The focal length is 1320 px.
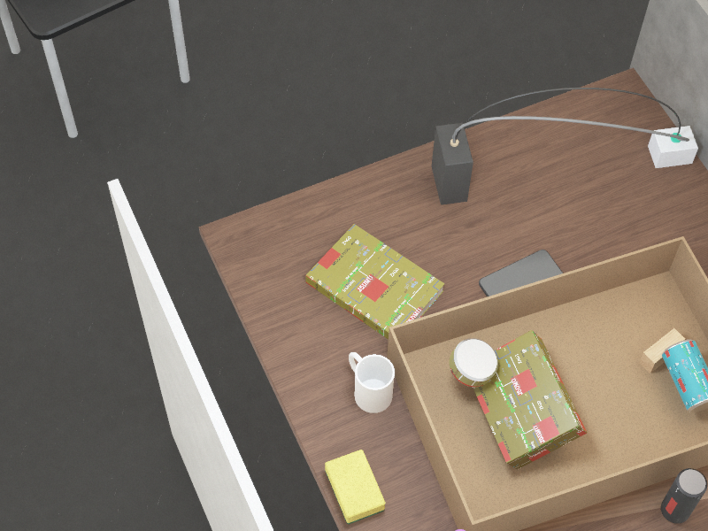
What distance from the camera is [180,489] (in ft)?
10.93

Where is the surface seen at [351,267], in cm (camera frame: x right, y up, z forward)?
(-0.4, -0.4, 258.8)

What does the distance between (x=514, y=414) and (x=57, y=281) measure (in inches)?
66.69

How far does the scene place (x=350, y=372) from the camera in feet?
8.21

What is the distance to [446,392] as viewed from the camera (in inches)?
97.61

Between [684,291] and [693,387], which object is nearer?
[693,387]

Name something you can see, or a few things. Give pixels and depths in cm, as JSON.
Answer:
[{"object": "phone", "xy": [520, 273], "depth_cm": 261.0}, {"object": "book", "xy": [373, 281], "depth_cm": 257.2}]

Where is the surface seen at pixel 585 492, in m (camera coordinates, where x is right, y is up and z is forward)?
(0.401, -0.393, 2.291)

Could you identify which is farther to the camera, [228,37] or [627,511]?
[228,37]

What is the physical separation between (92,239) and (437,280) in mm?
1451

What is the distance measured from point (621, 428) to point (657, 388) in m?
0.11

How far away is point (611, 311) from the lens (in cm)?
257.4

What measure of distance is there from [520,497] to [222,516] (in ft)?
2.30

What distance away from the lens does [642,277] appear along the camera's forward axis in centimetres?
260.5

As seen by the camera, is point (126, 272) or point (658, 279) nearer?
point (658, 279)

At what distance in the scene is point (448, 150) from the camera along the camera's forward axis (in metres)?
2.60

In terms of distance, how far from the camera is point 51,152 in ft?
12.69

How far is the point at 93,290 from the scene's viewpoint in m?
3.63
